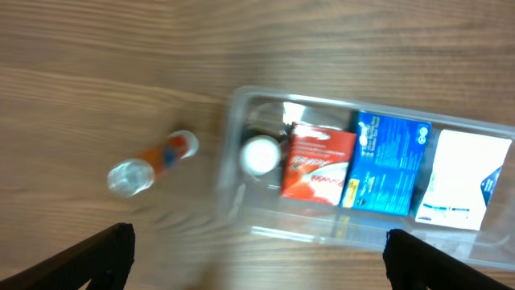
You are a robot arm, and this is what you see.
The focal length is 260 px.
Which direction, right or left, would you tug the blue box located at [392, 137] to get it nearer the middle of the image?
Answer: left
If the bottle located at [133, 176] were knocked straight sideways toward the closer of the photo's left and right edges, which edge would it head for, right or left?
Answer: left
